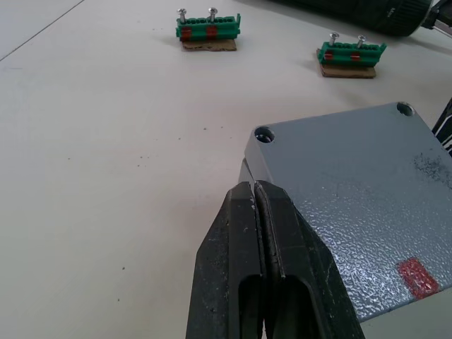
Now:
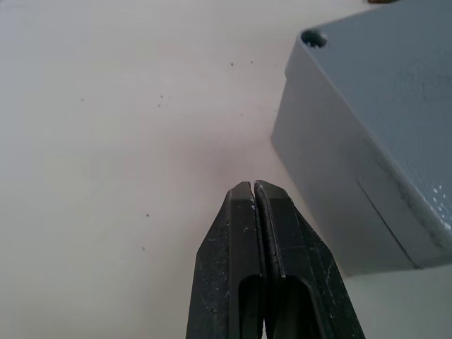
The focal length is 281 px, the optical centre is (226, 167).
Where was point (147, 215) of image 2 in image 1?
[121, 267]
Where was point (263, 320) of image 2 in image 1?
on the gripper
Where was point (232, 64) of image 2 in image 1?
[204, 127]
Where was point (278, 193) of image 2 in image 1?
on the gripper
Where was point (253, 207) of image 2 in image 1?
on the gripper
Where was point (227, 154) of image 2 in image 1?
[196, 210]
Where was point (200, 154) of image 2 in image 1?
[172, 210]
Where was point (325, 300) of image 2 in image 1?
on the gripper
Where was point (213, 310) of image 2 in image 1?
on the gripper
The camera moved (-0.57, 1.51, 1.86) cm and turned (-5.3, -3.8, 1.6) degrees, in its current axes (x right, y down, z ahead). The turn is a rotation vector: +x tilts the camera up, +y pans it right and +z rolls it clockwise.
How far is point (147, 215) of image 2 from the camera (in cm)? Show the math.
Match in image 1: (121, 267)
Lens distortion: small
Without the rotation = (121, 267) rotated by (5.3, 3.8, -1.6) degrees = (147, 239)
Shift in y = 239 - 215 = 24 px
Pixels from centre = 239 - 167 = 72 px
Depth = (focal length · move down - pixels from centre · move ahead) / shift = (281 · 1.51 - 72 · 1.86) / 24 = (424.31 - 133.92) / 24 = 290.39 / 24 = 12.1 cm
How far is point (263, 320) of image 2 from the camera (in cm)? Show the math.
Match in image 1: it moves with the camera, so can't triangulate
Depth by eye ≈ 6.3 cm
